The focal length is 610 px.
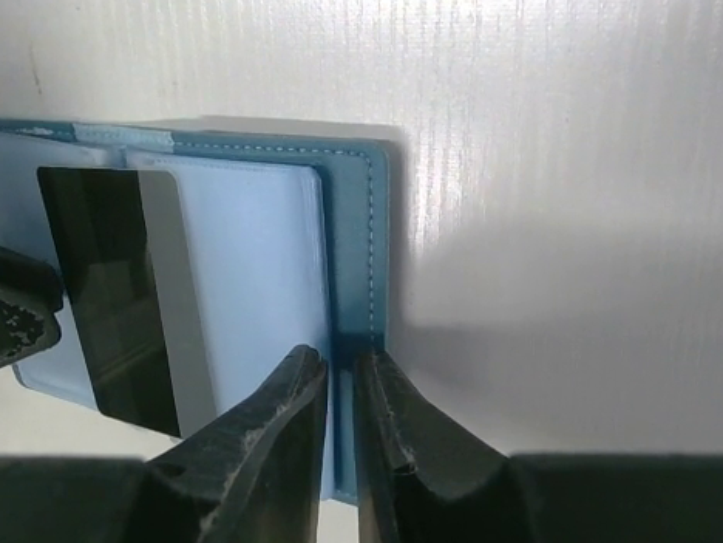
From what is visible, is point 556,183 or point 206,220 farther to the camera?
point 206,220

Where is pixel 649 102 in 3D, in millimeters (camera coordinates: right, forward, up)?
(55, 116, 32)

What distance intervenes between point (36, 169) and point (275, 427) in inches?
5.31

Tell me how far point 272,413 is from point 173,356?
3.85 inches

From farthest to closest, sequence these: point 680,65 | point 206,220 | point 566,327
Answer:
point 206,220, point 566,327, point 680,65

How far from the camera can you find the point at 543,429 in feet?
0.488

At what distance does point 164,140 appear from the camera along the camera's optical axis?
163 millimetres

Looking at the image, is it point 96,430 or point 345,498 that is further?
point 96,430

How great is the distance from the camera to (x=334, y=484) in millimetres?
179

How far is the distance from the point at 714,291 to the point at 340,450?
10.4cm

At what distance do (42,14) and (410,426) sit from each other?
158 mm

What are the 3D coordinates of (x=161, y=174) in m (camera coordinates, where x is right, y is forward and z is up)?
(-0.053, 0.160, 0.026)

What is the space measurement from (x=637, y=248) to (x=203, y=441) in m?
0.094

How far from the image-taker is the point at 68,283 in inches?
7.50

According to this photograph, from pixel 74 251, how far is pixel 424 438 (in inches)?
5.55

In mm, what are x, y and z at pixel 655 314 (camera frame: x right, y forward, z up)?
(62, 129, -9)

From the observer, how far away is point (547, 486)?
0.105ft

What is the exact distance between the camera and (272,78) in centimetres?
14.7

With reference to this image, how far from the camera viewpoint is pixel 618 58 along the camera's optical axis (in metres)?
0.115

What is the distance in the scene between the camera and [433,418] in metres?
0.094

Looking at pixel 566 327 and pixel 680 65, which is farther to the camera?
pixel 566 327

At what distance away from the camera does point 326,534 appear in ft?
0.632

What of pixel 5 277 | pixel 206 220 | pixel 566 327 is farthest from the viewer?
pixel 5 277
